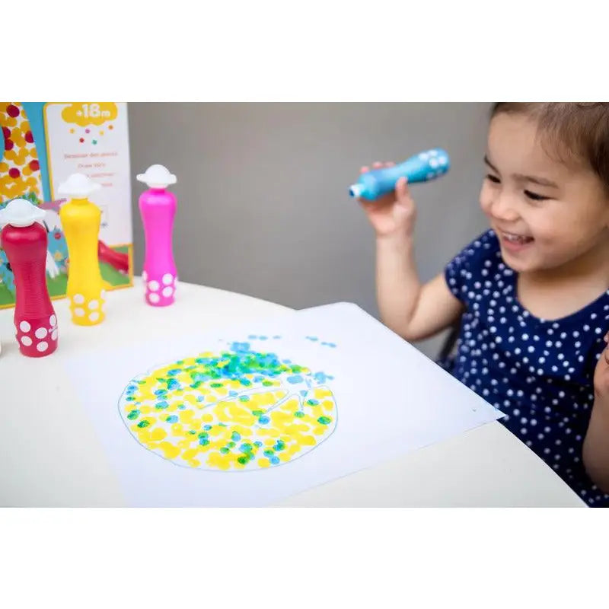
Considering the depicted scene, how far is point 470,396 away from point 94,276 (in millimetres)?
377

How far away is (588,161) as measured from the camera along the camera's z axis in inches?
22.4

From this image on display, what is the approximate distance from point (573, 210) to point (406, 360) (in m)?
0.22

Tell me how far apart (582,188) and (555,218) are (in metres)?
0.04

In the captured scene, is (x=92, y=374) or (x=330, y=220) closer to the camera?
(x=92, y=374)

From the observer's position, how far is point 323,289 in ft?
3.31

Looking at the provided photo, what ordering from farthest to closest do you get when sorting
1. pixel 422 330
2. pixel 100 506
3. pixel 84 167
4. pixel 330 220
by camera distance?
pixel 330 220, pixel 422 330, pixel 84 167, pixel 100 506

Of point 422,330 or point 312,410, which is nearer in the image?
point 312,410

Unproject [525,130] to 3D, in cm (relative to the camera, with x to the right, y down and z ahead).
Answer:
(21, -17, 58)

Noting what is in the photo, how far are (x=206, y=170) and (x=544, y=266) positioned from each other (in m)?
0.47

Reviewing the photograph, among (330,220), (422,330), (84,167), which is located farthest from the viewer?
(330,220)

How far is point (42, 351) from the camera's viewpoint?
0.54m

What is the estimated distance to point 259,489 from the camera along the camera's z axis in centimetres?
41

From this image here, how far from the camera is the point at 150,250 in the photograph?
0.65 m

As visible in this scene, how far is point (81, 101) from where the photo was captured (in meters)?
0.60

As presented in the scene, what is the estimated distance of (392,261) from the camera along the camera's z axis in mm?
784

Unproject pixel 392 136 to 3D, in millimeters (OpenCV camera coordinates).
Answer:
(137, -261, 938)

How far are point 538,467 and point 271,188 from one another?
1.91 ft

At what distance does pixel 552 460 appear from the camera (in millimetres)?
683

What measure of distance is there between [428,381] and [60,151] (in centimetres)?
43

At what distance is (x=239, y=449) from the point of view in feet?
1.46

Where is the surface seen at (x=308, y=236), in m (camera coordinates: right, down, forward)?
(0.01, -0.11, 0.96)

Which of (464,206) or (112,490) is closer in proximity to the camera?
(112,490)
